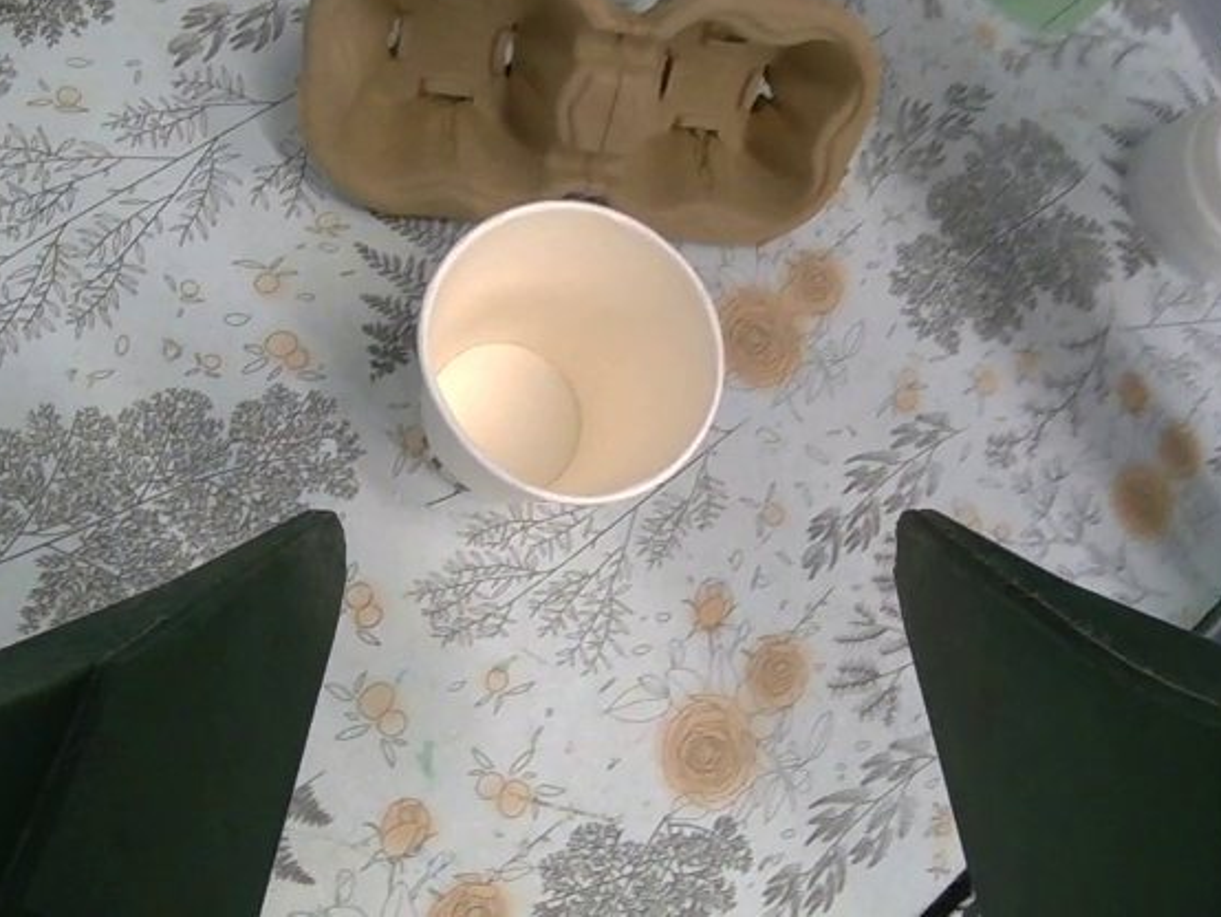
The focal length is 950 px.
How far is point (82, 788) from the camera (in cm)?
7.8
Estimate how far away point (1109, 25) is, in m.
0.54
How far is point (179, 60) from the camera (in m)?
0.36
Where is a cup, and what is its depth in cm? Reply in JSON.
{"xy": [571, 342], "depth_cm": 35.4}
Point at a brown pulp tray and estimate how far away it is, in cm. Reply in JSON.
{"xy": [499, 95], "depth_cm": 38.2}
